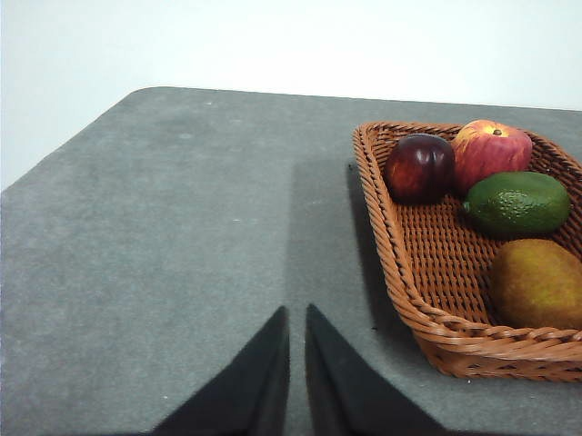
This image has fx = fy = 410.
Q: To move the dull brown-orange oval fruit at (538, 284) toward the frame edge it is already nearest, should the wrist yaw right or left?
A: Left.
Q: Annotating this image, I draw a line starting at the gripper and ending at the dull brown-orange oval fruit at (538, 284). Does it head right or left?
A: Right.
